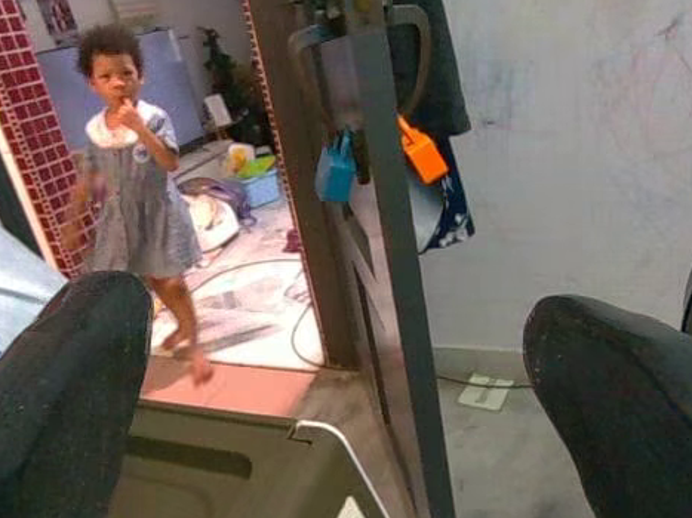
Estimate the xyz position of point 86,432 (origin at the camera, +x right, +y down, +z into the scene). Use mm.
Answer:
(-32, 22, 72)

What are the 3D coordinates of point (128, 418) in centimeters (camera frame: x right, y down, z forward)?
(-3.4, 2.5, 9.1)

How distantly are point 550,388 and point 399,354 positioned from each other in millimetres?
653

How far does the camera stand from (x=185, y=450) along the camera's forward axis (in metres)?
0.358

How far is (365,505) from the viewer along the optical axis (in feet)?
1.143

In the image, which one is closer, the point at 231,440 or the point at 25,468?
the point at 25,468

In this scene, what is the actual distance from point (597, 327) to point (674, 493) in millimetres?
25

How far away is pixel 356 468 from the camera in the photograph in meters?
0.353

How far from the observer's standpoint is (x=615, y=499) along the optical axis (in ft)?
0.260

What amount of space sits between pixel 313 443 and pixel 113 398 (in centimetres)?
27.4

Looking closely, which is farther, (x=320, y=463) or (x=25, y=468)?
(x=320, y=463)

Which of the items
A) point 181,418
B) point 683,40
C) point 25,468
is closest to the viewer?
point 25,468

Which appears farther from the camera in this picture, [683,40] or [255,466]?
[683,40]

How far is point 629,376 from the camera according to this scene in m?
0.078

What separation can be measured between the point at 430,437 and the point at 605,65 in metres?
0.825

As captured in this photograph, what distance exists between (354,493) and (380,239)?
371mm

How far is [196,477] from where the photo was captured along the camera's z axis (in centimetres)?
33.9

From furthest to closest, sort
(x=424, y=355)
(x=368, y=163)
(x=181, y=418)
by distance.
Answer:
(x=424, y=355) → (x=368, y=163) → (x=181, y=418)

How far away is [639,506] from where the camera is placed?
0.075 meters

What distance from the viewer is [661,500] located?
0.071m

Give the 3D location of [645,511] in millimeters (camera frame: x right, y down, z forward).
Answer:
(36, 30, 74)

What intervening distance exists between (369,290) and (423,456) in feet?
0.806

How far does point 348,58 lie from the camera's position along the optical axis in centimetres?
60.1
